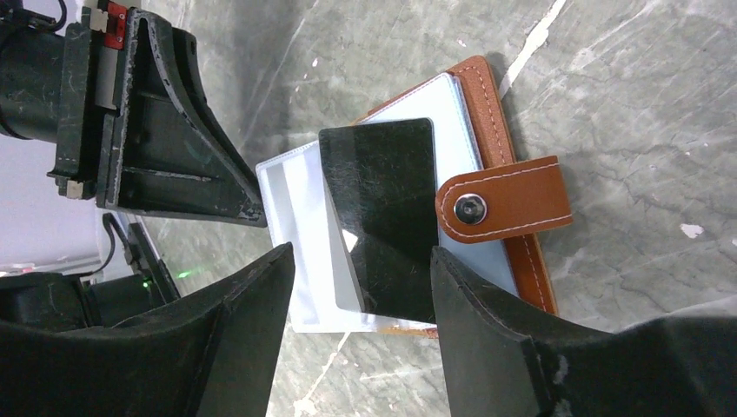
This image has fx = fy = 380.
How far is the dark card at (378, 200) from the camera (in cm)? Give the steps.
Real span ≈ 8.3 cm
Edge pixels: (375, 124), (385, 315)
Span in the image = √((385 − 375)² + (315 − 124)²) = 191 px
Depth = focal length × real span ÷ span in the image = 380 × 8.3 ÷ 191 = 16.5 cm
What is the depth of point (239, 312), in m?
0.090
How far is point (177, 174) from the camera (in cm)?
20.6
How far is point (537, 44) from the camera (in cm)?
12.1
